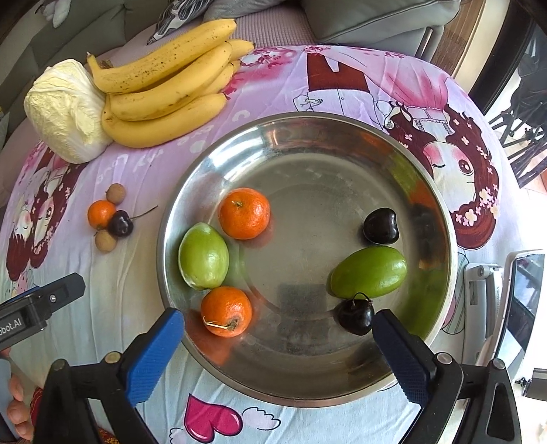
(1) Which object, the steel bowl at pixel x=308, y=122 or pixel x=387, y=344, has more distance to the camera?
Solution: The steel bowl at pixel x=308, y=122
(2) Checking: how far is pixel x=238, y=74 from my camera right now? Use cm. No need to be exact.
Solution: 28cm
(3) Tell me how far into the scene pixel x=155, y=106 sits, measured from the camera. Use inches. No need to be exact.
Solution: 8in
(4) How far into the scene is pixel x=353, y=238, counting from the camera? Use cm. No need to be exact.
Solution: 18cm
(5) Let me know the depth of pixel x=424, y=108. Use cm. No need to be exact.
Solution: 22cm
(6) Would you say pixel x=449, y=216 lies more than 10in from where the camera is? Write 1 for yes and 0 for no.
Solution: 0
